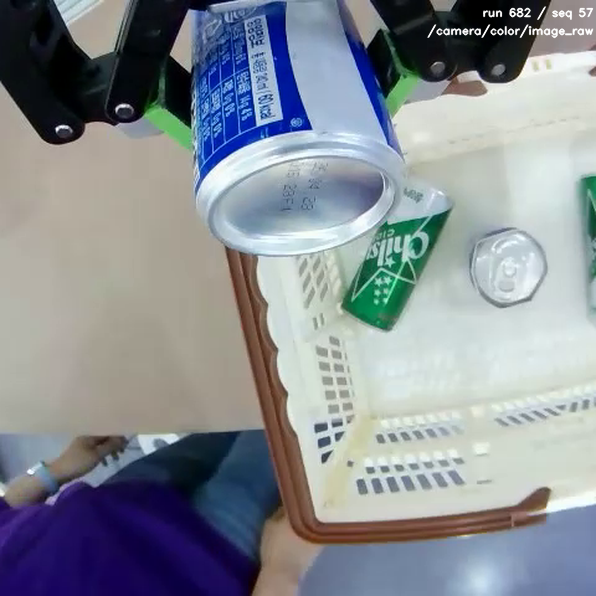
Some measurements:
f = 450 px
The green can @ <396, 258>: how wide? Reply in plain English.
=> The green can @ <396, 258>: about 2.0 in.
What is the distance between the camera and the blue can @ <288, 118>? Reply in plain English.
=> The blue can @ <288, 118> sits about 3.4 in away.
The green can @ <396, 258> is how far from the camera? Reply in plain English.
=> Estimated at 14.6 in.
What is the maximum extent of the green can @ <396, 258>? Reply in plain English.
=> I'd put the green can @ <396, 258> at 5.0 in.
